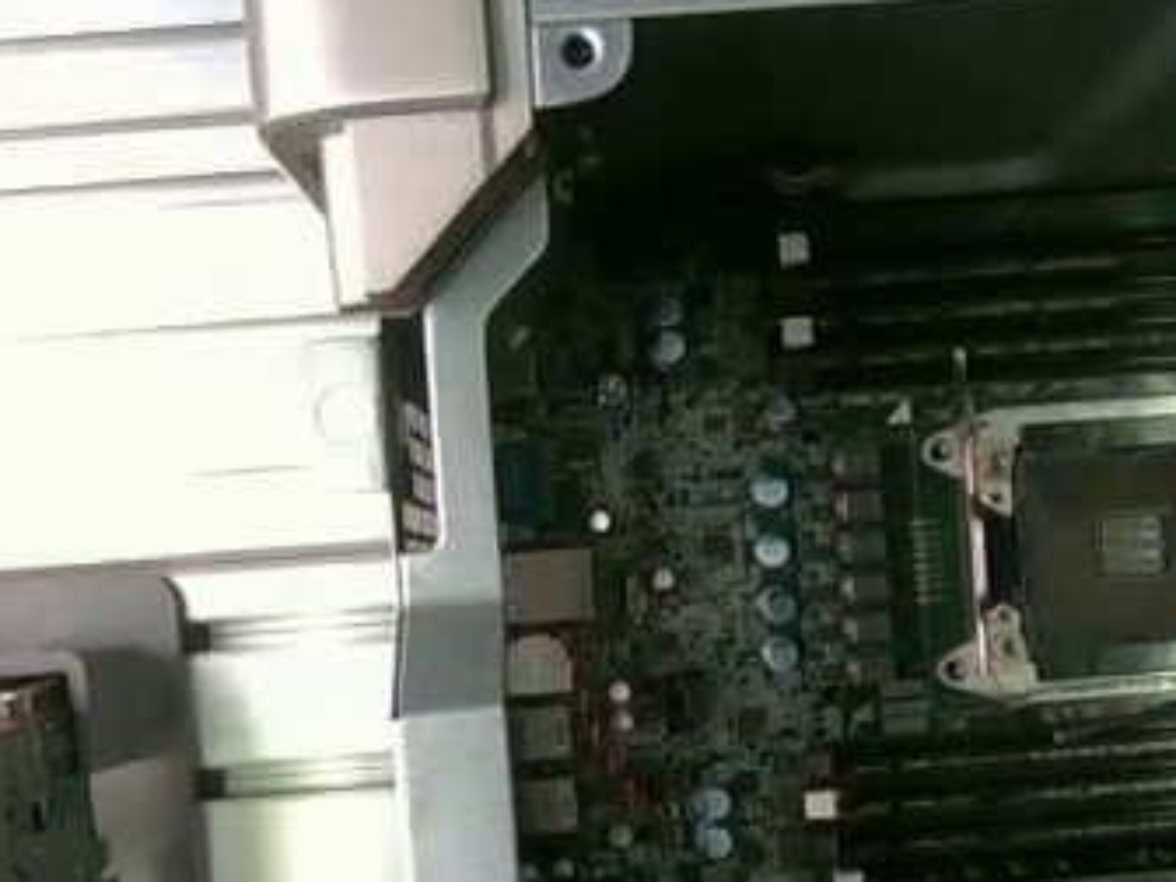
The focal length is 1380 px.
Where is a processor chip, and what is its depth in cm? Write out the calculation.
Pixel: (1132, 533)
Endpoints: (1124, 451), (1142, 642)
Size in pixels = sqrt((1142 - 1124)^2 + (642 - 451)^2) = 192 px
Real size: about 4.9 cm
Depth = focal length * real size / size in pixels = 1380 * 4.9 / 192 = 35.2 cm
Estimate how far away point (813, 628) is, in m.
0.350
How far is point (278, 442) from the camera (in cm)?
36.5
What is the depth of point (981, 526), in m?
0.345
